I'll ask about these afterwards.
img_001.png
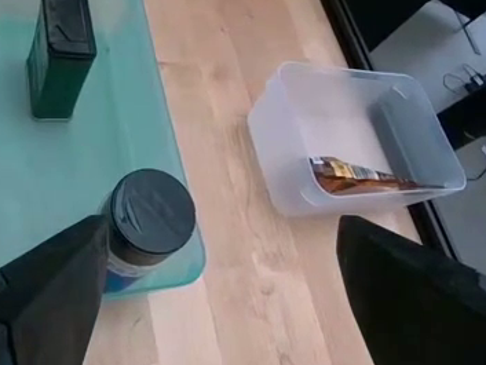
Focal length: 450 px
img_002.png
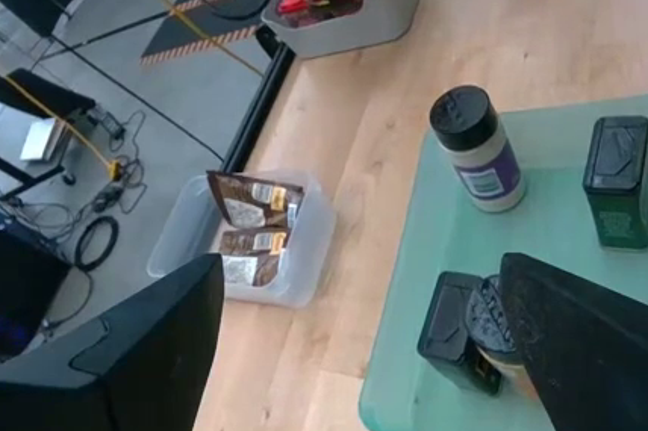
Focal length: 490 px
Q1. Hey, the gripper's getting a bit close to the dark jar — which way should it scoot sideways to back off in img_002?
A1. left

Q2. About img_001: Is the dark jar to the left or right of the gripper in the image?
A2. left

